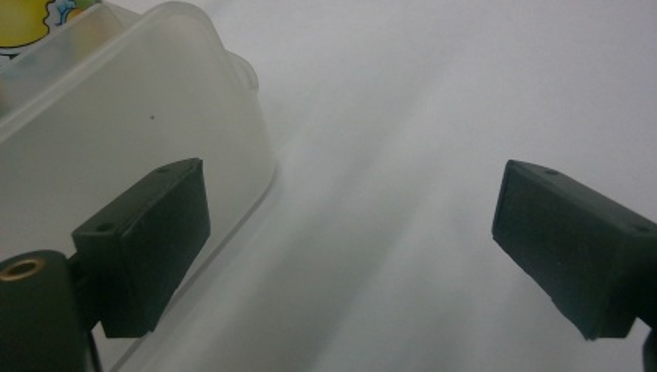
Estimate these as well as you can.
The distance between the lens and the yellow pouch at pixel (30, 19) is 125 mm.
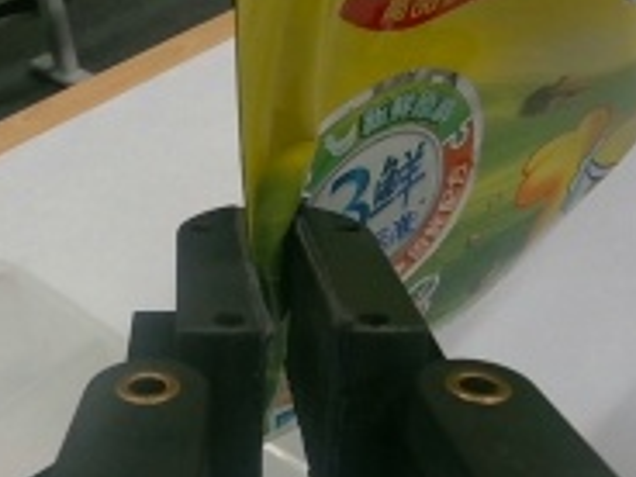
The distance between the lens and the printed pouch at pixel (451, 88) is 127 mm.
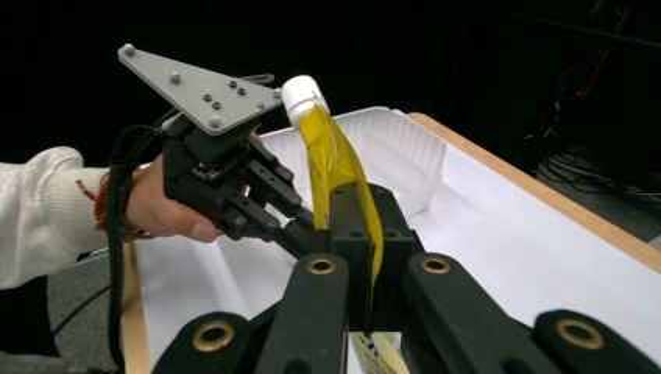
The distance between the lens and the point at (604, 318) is 332 mm.
